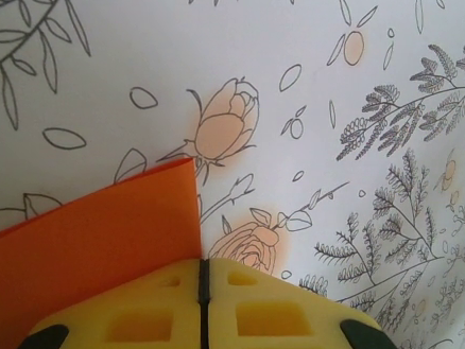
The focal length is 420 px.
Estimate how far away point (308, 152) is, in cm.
10.9
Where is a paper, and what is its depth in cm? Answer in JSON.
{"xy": [68, 32], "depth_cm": 6.4}
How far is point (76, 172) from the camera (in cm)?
7.0
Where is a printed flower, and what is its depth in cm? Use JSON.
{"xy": [228, 119], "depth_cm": 8.9}
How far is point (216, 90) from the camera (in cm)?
8.5
